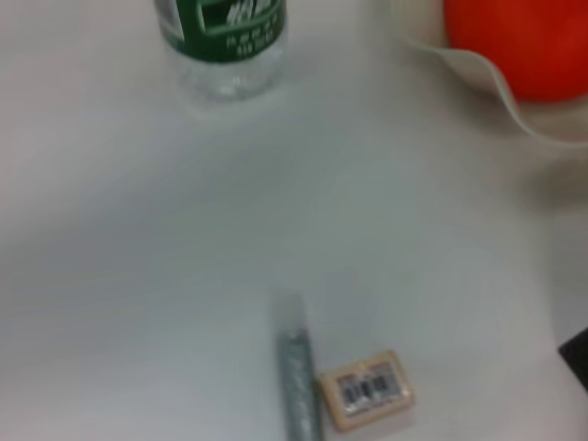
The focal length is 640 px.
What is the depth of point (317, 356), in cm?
26.5
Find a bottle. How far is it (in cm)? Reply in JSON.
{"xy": [227, 42], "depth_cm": 27.8}
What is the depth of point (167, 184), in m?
0.297
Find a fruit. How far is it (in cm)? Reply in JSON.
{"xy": [554, 48], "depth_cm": 27.4}
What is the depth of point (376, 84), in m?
0.319
